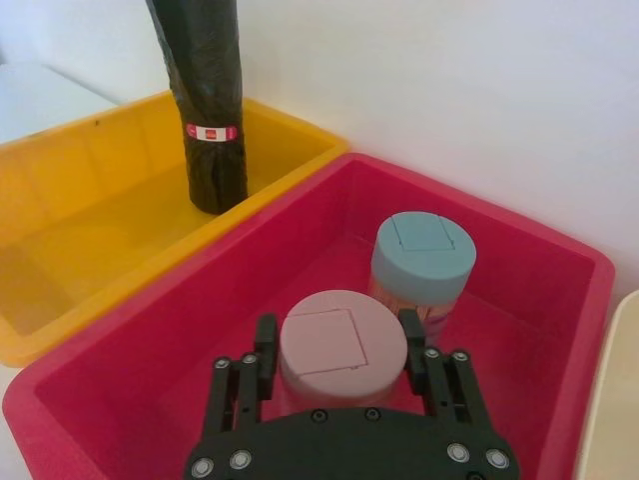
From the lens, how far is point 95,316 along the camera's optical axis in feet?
0.547

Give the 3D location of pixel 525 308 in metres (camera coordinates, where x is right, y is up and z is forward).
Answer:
(0.131, -0.044, 0.249)

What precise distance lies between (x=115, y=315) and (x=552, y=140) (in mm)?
241

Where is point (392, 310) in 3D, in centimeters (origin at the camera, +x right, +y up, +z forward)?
(3.6, -3.5, 19.5)

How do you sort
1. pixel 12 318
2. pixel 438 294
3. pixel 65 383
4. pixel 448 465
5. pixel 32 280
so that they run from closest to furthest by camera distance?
pixel 448 465 < pixel 65 383 < pixel 438 294 < pixel 12 318 < pixel 32 280

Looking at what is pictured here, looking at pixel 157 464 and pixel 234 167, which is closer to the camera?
pixel 157 464

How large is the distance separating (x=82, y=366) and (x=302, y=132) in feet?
0.705

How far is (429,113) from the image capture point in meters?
0.258

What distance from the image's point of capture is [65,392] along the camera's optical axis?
0.505 feet

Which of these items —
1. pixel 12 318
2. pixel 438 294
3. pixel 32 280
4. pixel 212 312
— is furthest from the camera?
pixel 32 280

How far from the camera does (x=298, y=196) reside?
0.785 ft

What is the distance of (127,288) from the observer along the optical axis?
0.583 feet

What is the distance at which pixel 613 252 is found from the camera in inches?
8.95

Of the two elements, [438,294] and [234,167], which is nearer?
[438,294]

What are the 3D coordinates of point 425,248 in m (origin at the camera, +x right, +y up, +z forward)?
(0.050, -0.004, 0.189)

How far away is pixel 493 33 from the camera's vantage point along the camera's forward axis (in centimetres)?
21.1

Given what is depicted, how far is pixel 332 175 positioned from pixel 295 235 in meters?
0.048

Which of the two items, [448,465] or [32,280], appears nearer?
[448,465]

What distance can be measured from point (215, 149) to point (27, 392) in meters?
0.185

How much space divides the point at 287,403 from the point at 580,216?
0.198 metres

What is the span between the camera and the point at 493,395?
0.218 meters

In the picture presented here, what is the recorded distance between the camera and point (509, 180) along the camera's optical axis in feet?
0.805

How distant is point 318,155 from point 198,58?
0.108 m
